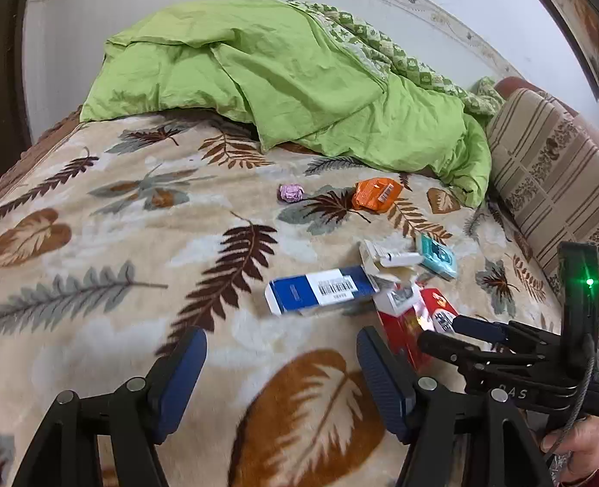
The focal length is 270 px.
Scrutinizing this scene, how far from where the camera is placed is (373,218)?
41.7 centimetres

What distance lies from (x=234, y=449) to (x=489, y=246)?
0.592 m

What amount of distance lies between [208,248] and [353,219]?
0.730ft

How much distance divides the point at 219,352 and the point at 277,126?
0.407m

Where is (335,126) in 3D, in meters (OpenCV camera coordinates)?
(0.082, -0.256, 0.543)

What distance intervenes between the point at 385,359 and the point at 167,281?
0.212 meters

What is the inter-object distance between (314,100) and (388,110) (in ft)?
0.717

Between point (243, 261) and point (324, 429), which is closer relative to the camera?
point (324, 429)

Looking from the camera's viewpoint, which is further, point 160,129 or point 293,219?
point 160,129

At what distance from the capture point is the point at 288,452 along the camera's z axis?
0.149 metres

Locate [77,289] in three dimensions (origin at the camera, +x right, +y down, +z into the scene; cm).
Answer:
(-21.3, 4.1, 18.7)

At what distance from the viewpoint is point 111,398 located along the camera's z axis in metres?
0.058

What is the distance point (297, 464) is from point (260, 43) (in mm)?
602

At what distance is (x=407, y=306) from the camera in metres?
0.238

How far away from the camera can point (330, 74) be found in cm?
47.8

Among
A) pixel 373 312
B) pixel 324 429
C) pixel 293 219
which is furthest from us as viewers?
pixel 293 219

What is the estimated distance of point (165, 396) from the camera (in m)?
0.066

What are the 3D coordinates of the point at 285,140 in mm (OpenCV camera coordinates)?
(-26, -199, 485)

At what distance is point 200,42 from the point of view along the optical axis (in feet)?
1.210

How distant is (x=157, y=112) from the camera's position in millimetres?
469

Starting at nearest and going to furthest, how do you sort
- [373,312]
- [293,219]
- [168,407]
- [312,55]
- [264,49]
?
[168,407] < [373,312] < [293,219] < [264,49] < [312,55]

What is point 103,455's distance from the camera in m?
0.100

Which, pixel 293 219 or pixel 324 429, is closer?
pixel 324 429
